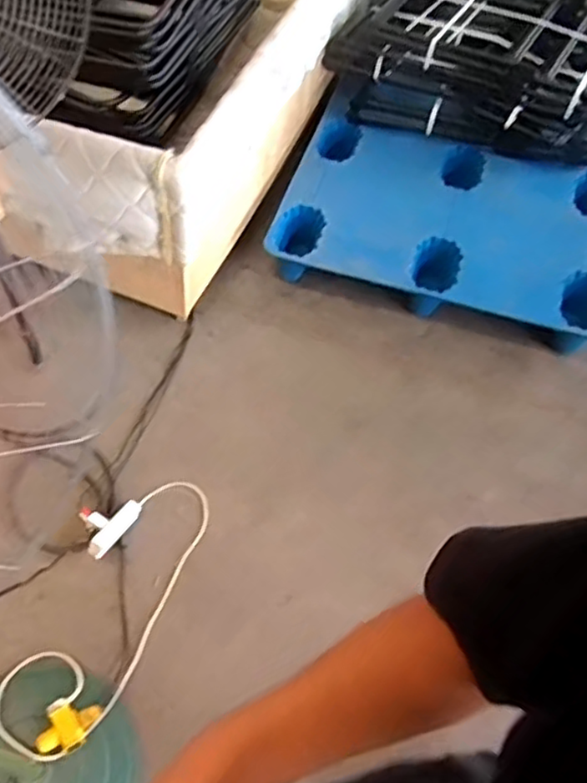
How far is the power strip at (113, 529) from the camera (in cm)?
163.7
